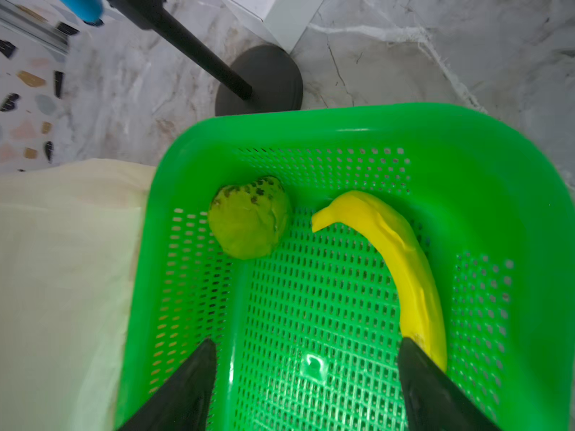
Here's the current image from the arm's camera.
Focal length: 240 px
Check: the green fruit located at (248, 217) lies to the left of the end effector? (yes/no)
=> Yes.
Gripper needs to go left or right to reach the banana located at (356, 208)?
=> Pretty sure it's right.
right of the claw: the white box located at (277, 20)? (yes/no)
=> No.
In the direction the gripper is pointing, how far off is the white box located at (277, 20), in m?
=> About 0.231 m along the axis.
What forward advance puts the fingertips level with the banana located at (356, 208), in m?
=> That'd be 0.116 m.
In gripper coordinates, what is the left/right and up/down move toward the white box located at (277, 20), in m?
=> Move the gripper 0.026 m to the left and 0.140 m up.
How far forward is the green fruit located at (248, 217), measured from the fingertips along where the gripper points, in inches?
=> 4.4 in along the approach axis.
